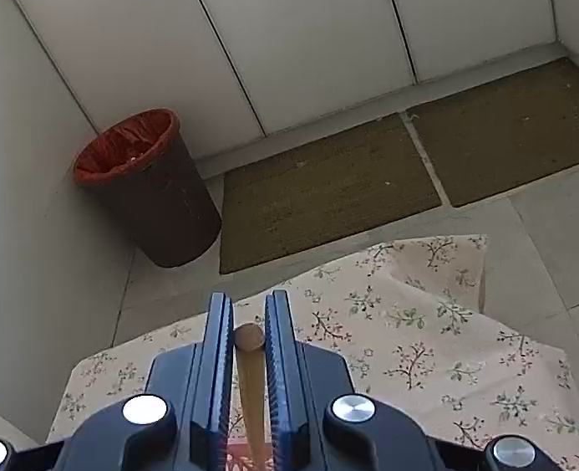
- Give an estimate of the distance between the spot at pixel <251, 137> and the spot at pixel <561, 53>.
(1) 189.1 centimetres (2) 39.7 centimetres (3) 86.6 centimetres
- (3) 86.6 centimetres
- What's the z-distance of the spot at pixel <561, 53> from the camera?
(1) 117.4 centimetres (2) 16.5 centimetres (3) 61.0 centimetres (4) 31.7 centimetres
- (1) 117.4 centimetres
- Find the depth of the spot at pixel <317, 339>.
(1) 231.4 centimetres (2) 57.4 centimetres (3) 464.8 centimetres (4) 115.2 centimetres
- (2) 57.4 centimetres
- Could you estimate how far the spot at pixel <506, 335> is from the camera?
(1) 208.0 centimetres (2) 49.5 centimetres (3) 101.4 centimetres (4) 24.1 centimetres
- (2) 49.5 centimetres
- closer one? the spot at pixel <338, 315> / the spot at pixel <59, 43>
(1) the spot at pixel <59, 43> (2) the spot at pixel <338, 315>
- (2) the spot at pixel <338, 315>
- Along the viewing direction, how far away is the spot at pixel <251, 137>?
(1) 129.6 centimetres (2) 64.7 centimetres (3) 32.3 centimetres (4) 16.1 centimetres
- (1) 129.6 centimetres
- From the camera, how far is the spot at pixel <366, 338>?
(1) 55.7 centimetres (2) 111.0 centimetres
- (1) 55.7 centimetres
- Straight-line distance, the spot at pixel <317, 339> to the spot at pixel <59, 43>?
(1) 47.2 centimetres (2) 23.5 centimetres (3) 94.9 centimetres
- (3) 94.9 centimetres
